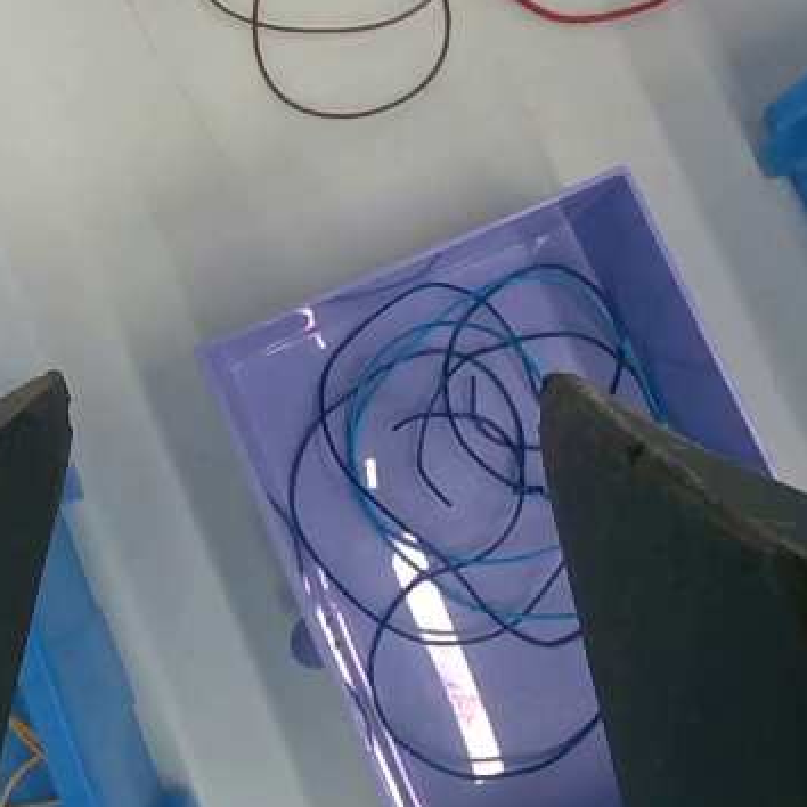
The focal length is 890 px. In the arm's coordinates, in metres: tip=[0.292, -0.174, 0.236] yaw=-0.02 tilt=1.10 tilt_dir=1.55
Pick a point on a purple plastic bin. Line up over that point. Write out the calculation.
Purple plastic bin: at (509, 694)
Going straight down, the gripper lands at: (303, 450)
Offset right in the picture ≈ 0.081 m
Offset up in the picture ≈ -0.095 m
Picture right, in the arm's axes = (cos(yaw), sin(yaw)) = (cos(-0.02), sin(-0.02)) = (1.000, -0.020)
Picture up, in the arm's axes = (-sin(yaw), cos(yaw)) = (0.020, 1.000)
Move = offset right · picture right + offset up · picture up = 0.081 · (1.000, -0.020) + (-0.095) · (0.020, 1.000) = (0.079, -0.097) m
Goal = tip + move = (0.292, -0.174) + (0.079, -0.097) = (0.371, -0.271) m
Length of the move = √(0.079² + (-0.097)²) = 0.125 m
Lined up before the move (within 0.02 m)? 0.125 ≥ 0.02, so no
